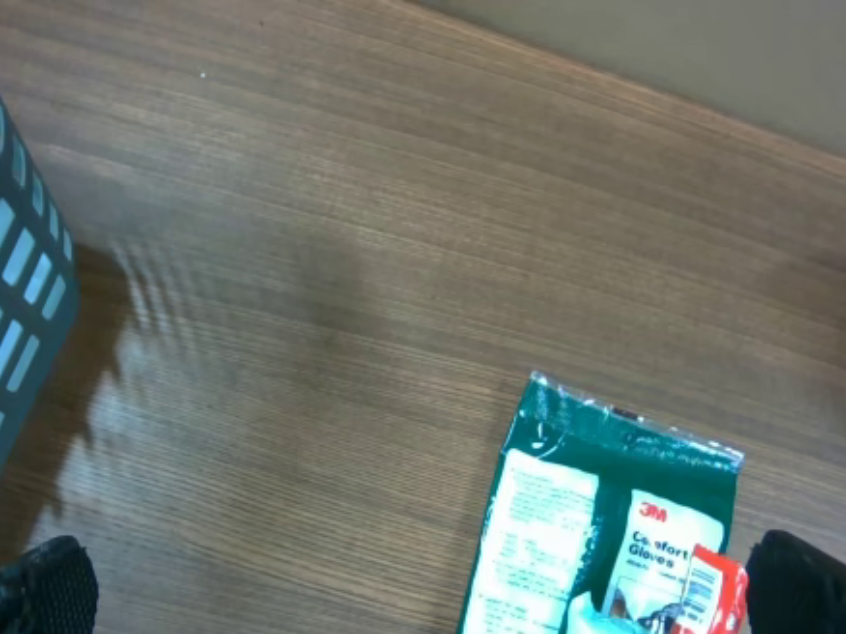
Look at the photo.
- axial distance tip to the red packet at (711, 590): 17 centimeters
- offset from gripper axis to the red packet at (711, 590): right 16 centimeters; down 19 centimeters
